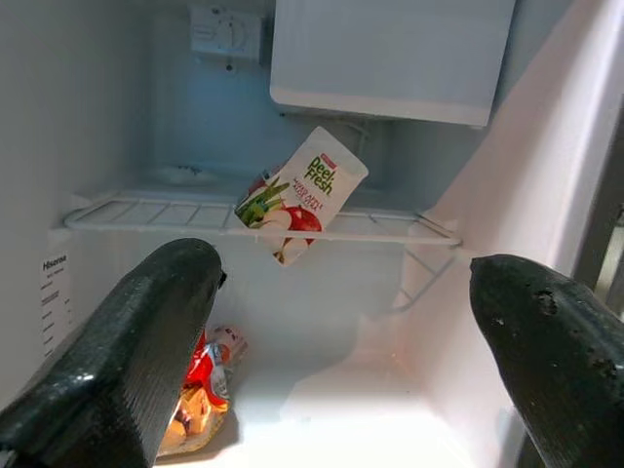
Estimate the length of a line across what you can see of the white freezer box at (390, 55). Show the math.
Real size ≈ 17.5 cm
Opposite edges: (273, 47), (501, 64)
Size in the image = √((501 - 273)² + (64 - 47)²) = 229 px
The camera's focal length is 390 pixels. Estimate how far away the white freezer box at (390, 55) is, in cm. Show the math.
Depth = focal length × real size / size in the image = 390 × 17.5 / 229 = 29.8 cm
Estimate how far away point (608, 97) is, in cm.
22.1
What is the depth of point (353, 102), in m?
0.302
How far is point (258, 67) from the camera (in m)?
0.497
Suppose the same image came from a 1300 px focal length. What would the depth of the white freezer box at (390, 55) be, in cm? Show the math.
Depth = focal length × real size / size in the image = 1300 × 17.5 / 229 = 99.3 cm
